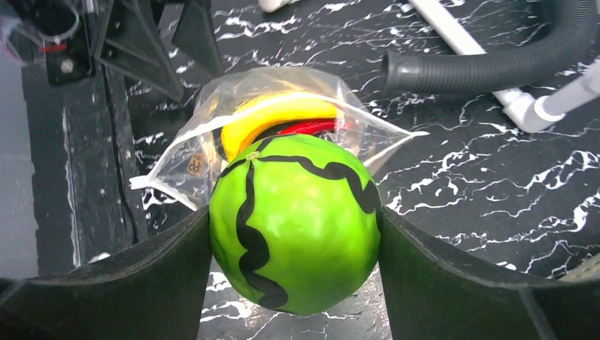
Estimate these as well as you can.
If an ultrasonic sensor beside the lens pinged both, which echo would return first: the green ball or the yellow banana? The green ball.
If a sensor reports each object's distance from the lens in meters, which reading would be lower, the green ball or the yellow banana? The green ball.
